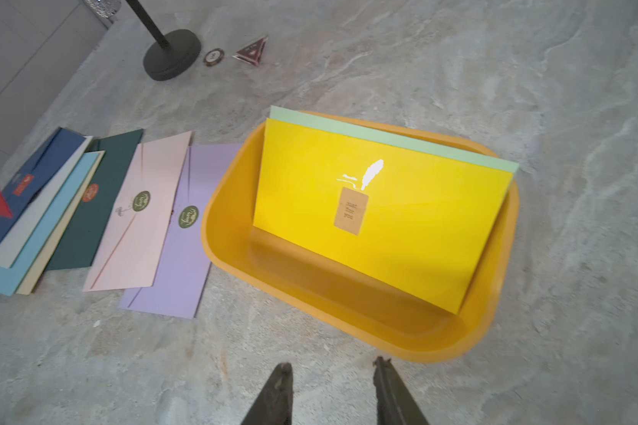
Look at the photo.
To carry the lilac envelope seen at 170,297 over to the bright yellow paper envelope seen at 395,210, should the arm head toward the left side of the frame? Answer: No.
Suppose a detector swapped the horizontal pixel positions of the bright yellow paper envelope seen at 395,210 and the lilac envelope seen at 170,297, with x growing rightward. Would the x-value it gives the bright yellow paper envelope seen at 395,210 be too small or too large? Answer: Too small.
